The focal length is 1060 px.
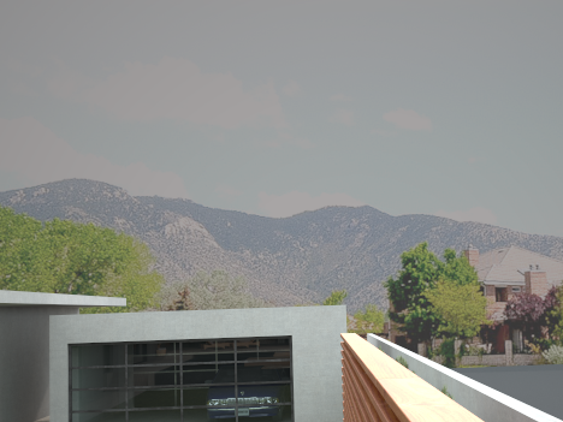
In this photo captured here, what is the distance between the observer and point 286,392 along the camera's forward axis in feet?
80.7

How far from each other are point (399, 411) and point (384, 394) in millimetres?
649

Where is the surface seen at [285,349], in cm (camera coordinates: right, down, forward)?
(11, 321, 2470)

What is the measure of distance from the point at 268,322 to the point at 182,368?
2.24 metres

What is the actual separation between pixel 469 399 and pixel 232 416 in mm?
13698

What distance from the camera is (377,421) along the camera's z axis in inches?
153

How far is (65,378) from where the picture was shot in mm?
24686

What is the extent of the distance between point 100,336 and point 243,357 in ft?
10.8

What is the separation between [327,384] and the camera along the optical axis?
2444cm

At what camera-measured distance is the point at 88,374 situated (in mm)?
24819

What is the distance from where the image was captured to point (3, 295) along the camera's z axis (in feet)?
70.0

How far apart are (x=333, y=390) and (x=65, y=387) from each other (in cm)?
610

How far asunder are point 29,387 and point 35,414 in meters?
0.94

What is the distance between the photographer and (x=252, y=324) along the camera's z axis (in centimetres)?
2463

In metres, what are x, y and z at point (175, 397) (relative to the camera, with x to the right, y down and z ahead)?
(-2.42, 4.28, 24.69)

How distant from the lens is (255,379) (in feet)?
80.9

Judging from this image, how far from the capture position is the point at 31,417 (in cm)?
2873

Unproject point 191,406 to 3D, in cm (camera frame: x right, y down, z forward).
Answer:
(-203, 450, 2462)
